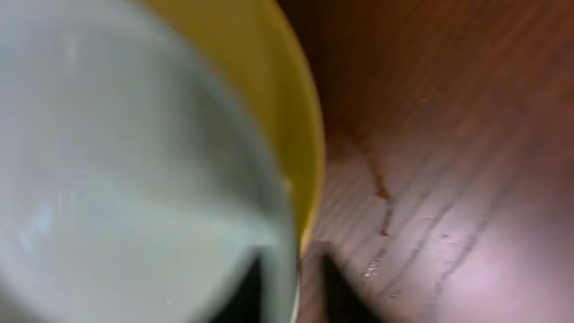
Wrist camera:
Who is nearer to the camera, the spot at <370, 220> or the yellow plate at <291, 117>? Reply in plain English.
Between the yellow plate at <291, 117> and the spot at <370, 220>, the nearer to the camera turns out to be the yellow plate at <291, 117>.

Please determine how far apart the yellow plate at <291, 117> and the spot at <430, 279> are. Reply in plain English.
The Euclidean distance from the yellow plate at <291, 117> to the spot at <430, 279> measures 9.8 centimetres.

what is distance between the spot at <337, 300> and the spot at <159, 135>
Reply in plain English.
Going straight from the spot at <337, 300> to the spot at <159, 135> covers 9.4 centimetres.

